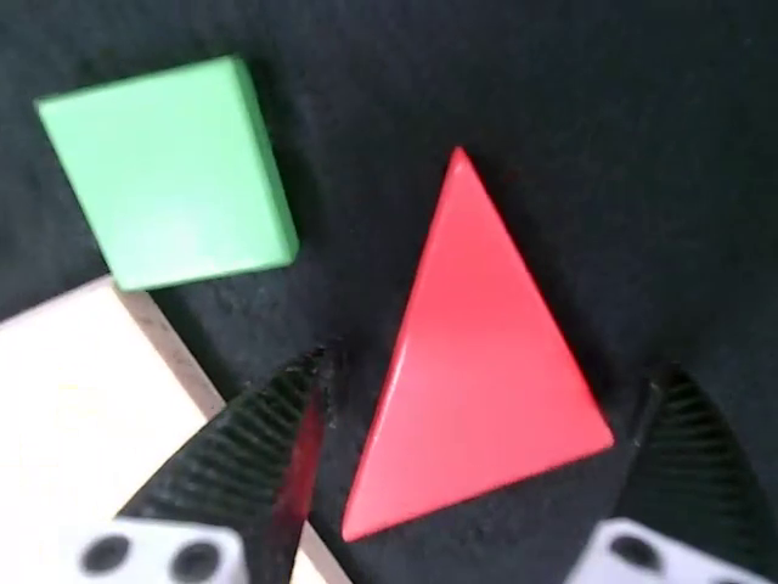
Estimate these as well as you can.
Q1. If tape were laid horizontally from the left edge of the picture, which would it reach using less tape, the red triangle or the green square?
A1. the green square

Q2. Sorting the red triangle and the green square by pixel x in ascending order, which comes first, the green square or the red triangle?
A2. the green square

